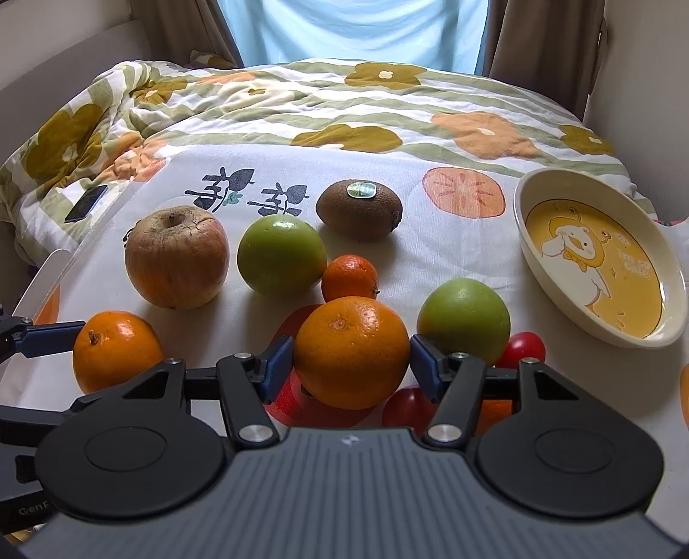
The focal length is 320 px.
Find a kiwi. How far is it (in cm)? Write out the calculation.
Location: (364, 220)
Endpoints: (322, 193), (398, 223)
Span in pixels = √((398 - 322)² + (223 - 193)²) = 82 px
Actual span ≈ 6.1 cm
Depth = focal length · actual span / span in pixels = 320 · 6.1 / 82 = 23.8 cm
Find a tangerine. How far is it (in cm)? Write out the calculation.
Location: (352, 344)
Endpoints: (294, 346), (408, 358)
Span in pixels = √((408 - 294)² + (358 - 346)²) = 115 px
Actual span ≈ 4.7 cm
Depth = focal length · actual span / span in pixels = 320 · 4.7 / 115 = 13.1 cm
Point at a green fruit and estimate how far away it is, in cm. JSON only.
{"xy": [465, 317], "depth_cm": 14.9}
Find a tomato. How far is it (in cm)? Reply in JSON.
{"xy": [525, 344], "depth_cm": 15.9}
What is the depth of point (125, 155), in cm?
72.3
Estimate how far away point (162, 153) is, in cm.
73.3
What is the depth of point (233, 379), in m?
0.080
